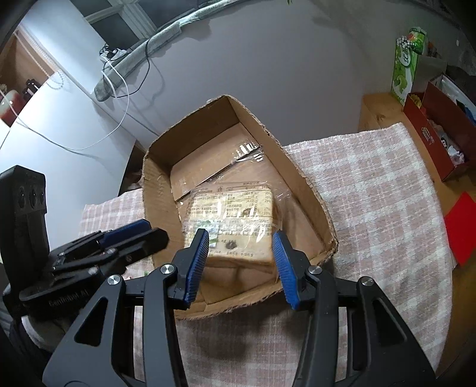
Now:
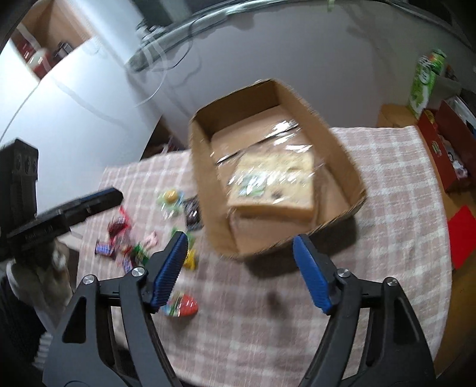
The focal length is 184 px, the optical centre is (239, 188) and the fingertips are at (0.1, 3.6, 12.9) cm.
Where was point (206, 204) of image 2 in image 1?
[160, 258]
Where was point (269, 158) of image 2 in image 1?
[220, 200]
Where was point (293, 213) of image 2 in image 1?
[251, 264]
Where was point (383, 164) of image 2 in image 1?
[367, 180]
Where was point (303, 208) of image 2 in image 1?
[260, 261]
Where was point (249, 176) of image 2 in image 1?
[201, 222]
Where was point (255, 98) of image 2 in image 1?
[210, 120]
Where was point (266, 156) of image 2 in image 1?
[218, 196]
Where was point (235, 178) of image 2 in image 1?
[187, 226]
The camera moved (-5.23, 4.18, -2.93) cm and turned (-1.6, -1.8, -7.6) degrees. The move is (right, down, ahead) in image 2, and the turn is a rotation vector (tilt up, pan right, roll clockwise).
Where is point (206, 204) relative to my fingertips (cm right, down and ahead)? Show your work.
Match in image 1: (160, 258)
Lens distortion: too large to triangulate
Depth ≈ 21.7 cm
Right of the camera = (x - centre x) · depth / focal length = (206 - 239) · 21.7 / 184 = -3.9 cm
Down from the camera = (y - centre y) · depth / focal length = (204 - 188) · 21.7 / 184 = 1.9 cm
Offset = (right, down, depth) - fingertips = (-3.9, 1.9, 21.7) - (0.1, 3.6, 12.9) = (-4.0, -1.7, 8.8) cm
Is that point where the fingertips would close? no
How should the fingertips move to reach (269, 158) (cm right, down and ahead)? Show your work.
Match in image 1: (220, 200)
Lens distortion: small
Corrected for the turn = (220, 200) rotated by (1.6, 1.8, 7.6) degrees = (225, 193)
Disparity in x = 225 - 269 = -44 px
Pixels from centre = 225 - 239 = -14 px
Depth = (focal length · move right - pixels from centre · move ahead) / disparity = (184 · (-5.23) - (-14) · (-2.93)) / (-44) = (-962.32 - 41.02) / (-44) = -1003.34 / (-44) = 22.8 cm
Right of the camera = (x - centre x) · depth / focal length = (269 - 239) · 22.8 / 184 = 3.7 cm
Down from the camera = (y - centre y) · depth / focal length = (158 - 188) · 22.8 / 184 = -3.7 cm
Offset = (right, down, depth) - fingertips = (3.7, -3.7, 22.8) - (0.1, 3.6, 12.9) = (3.6, -7.3, 9.9) cm
Is that point where the fingertips would close? no
